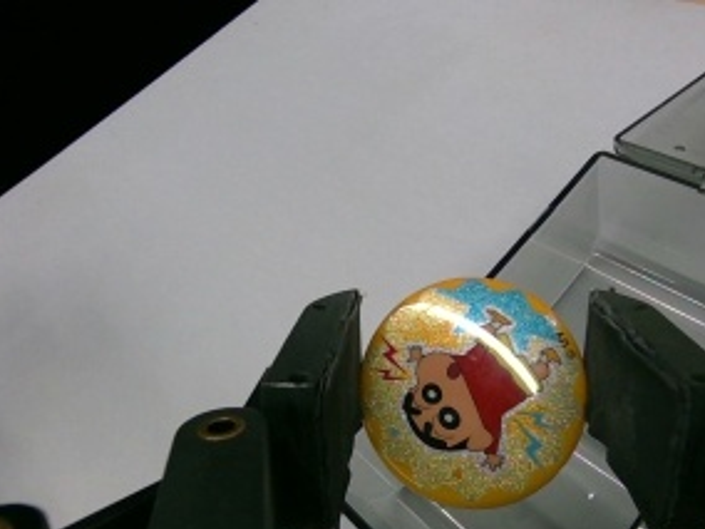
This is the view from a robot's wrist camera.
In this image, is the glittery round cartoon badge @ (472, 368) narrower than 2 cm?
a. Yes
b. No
b
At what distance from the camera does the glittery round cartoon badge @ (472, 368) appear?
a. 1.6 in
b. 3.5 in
b
